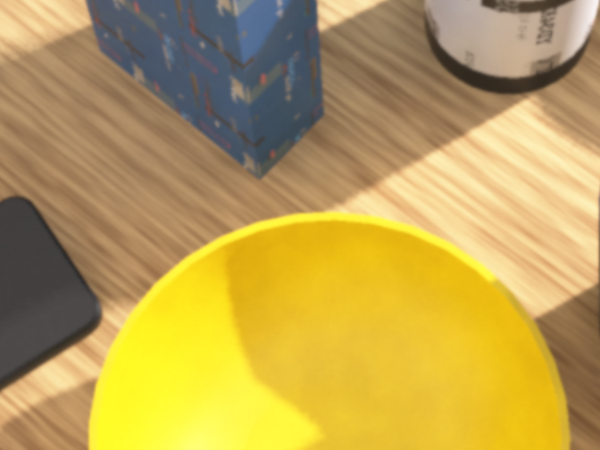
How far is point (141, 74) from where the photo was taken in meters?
0.696

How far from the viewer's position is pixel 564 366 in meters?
0.649

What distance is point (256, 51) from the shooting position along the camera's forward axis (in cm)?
60.1

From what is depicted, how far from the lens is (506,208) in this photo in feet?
2.222

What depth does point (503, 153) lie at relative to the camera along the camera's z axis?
2.254 ft

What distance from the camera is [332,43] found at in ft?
2.333

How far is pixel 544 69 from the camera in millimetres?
683

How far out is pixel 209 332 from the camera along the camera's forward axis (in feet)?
2.092

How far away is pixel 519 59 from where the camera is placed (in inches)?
26.42
